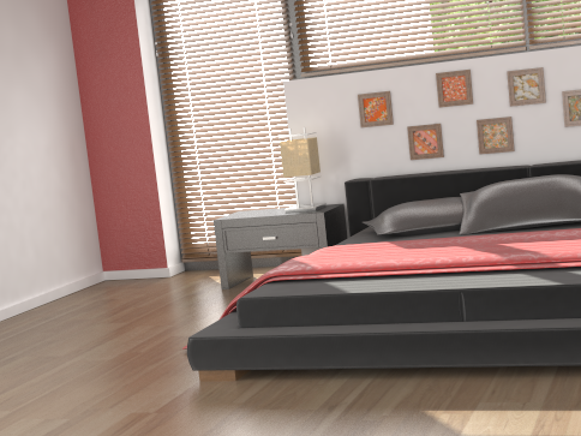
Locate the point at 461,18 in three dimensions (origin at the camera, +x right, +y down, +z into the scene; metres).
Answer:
(1.03, -1.21, 6.48)

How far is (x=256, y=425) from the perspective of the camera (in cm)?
362

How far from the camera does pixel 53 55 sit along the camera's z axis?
690cm

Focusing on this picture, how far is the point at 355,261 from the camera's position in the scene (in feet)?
15.1

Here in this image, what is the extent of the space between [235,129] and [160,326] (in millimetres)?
1908

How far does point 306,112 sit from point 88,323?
6.15 feet

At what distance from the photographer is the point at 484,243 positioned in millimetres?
4888

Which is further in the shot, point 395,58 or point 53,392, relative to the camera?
point 395,58

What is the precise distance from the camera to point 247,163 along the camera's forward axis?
23.0ft

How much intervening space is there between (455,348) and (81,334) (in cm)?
235

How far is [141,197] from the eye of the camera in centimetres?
712

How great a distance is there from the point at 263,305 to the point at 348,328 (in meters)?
0.39

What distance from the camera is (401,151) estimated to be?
20.9 feet

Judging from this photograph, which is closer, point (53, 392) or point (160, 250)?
point (53, 392)

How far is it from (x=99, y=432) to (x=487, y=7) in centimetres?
384

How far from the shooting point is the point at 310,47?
6.76 metres

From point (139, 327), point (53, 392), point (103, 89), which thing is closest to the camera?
point (53, 392)

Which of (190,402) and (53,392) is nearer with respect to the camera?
(190,402)

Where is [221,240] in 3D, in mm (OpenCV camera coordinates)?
(-414, 137, 6368)

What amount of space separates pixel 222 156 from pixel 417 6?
5.23 ft

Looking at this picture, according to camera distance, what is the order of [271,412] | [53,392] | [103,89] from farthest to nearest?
[103,89], [53,392], [271,412]

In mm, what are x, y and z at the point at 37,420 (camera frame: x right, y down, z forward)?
(-949, 762, 3974)

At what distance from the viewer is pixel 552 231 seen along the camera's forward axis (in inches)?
194
